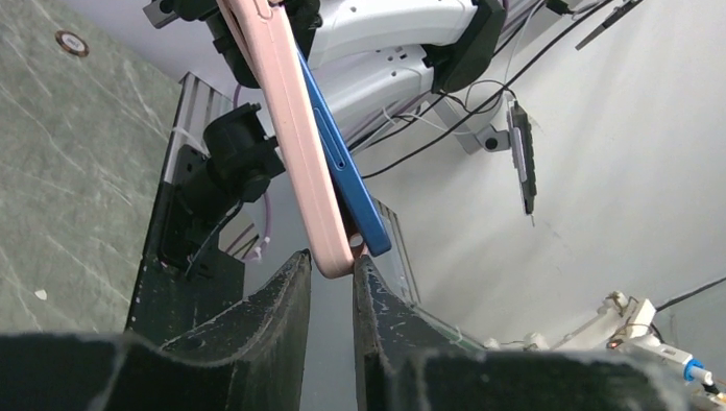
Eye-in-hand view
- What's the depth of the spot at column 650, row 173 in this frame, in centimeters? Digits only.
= 143.0
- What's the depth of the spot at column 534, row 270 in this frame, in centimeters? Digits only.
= 174.3
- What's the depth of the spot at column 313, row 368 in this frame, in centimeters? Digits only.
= 55.6
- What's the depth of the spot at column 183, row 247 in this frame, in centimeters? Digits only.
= 49.4
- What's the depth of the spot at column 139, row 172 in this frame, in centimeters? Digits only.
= 52.0
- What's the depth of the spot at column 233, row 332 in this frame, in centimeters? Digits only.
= 8.1
